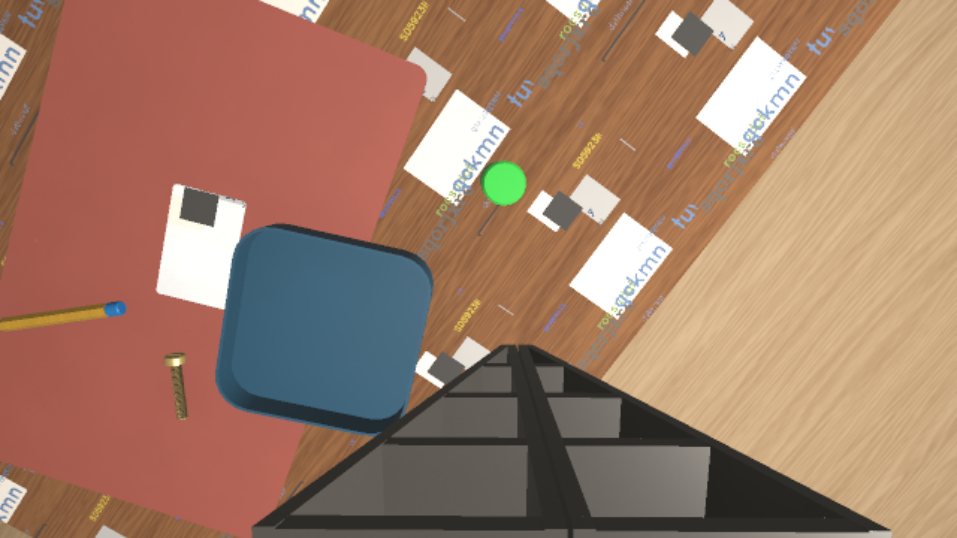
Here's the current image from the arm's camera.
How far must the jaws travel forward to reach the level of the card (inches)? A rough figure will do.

10 in

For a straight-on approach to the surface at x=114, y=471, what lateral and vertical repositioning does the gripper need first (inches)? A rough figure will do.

Left: 12 in, down: 7 in

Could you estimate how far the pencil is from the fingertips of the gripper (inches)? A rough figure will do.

16 in

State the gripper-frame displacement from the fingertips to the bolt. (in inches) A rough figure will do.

Left: 10 in, down: 4 in, forward: 10 in

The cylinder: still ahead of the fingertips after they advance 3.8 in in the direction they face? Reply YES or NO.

YES

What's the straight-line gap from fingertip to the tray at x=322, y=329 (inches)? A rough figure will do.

12 in

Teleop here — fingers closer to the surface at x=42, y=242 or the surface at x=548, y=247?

The surface at x=548, y=247

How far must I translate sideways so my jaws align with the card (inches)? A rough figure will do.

Left: 9 in

